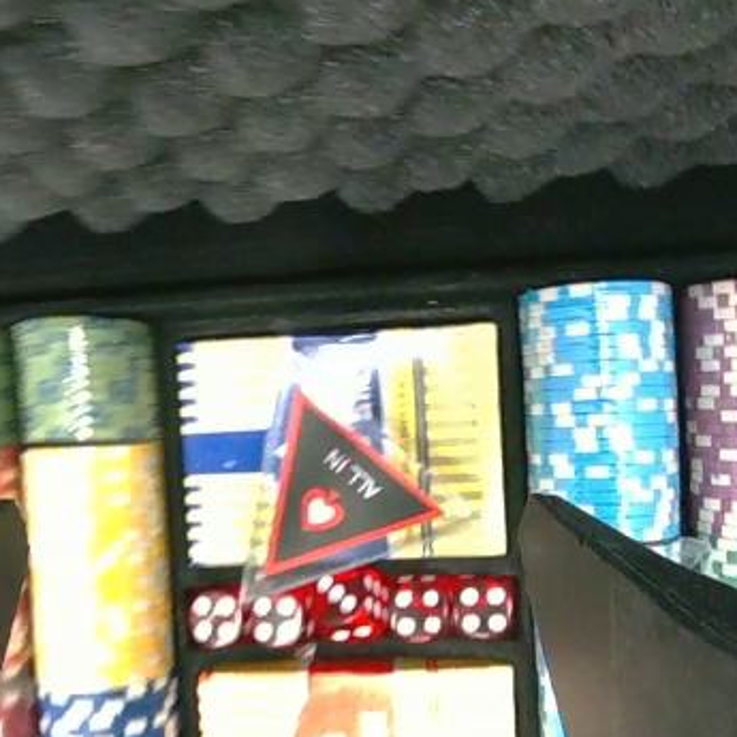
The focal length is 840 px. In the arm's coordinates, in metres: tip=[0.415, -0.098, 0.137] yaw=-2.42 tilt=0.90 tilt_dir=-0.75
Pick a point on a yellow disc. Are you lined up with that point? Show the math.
Yellow disc: pixel (95, 498)
Where the gripper would land if lowered vertically: (324, 485)
Gap right in the image ≈ -0.062 m
Gap up in the image ≈ -0.003 m
Image right, in the arm's axes = (cos(yaw), sin(yaw)) = (cos(-2.42), sin(-2.42)) = (-0.751, -0.661)
Image up, in the arm's axes = (-sin(yaw), cos(yaw)) = (0.661, -0.751)
Move = gap right × image right + gap up × image up = -0.062 × (-0.751, -0.661) + (-0.003) × (0.661, -0.751) = (0.045, 0.043) m
Goal = tip + move = (0.415, -0.098) + (0.045, 0.043) = (0.460, -0.055) m
Distance to move = √(0.045² + 0.043²) = 0.062 m
Lined up (within 0.02 m)? 0.062 ≥ 0.02, so no
